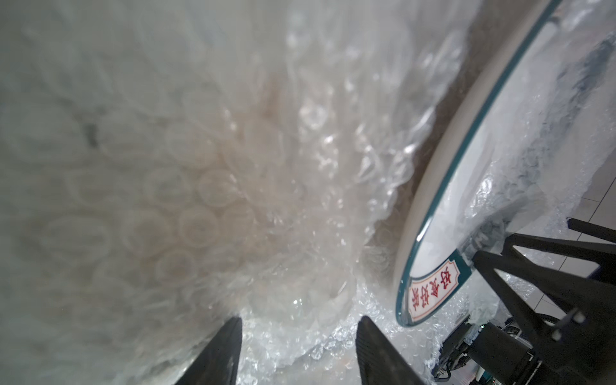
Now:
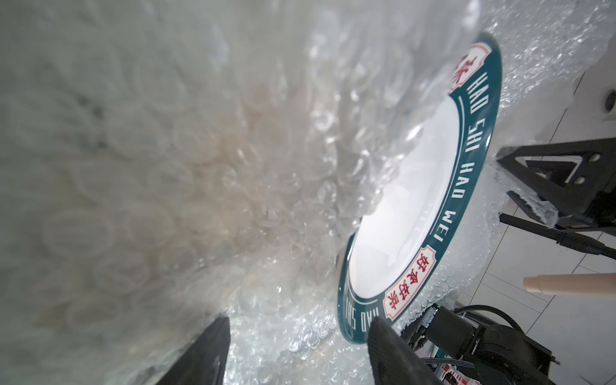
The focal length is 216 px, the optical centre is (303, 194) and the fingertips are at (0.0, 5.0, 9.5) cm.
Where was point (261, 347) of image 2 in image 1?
[276, 351]
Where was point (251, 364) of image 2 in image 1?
[266, 370]
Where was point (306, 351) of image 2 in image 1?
[330, 360]
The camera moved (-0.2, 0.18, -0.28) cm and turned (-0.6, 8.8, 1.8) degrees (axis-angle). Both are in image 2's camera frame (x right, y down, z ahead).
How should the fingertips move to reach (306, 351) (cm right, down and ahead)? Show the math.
Same point in image 1: (330, 360)
Lens distortion: small
With the camera's turn undone = (330, 360) rotated by (0.6, -8.8, -1.8) degrees = (302, 355)
Parallax in x = 302 - 306 = -4 px, too small to triangulate
Depth by eye: about 14.4 cm
Right of the camera: about 0.2 cm
Down from the camera: about 9.8 cm
Offset = (right, down, depth) - fingertips = (0.2, 9.8, 14.4) - (0.0, 5.0, 9.5) = (0.2, 4.8, 4.9) cm
Between the fingers? no
